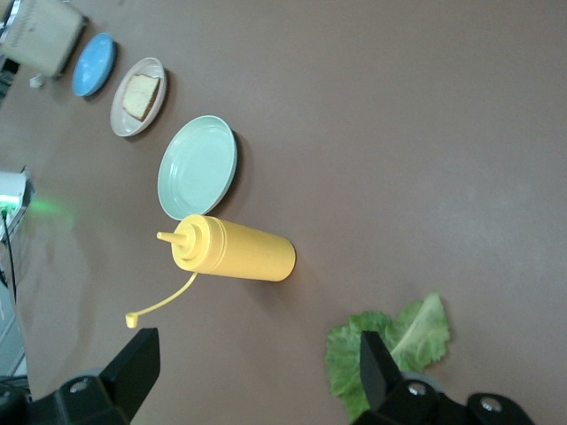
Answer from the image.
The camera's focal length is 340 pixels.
<question>In camera terms, does the TCP go up or down to point at the leaf at pixel (x=416, y=338)?</question>
<answer>Down</answer>
<question>How far forward along the gripper's pointing direction does the leaf at pixel (x=416, y=338) sit relative to the gripper's fingertips in centimeters?</question>
<answer>About 17.7 cm</answer>
<question>I need to line up with the leaf at pixel (x=416, y=338). How far sideways in centimeters?</question>
<answer>Right by 14.7 cm</answer>
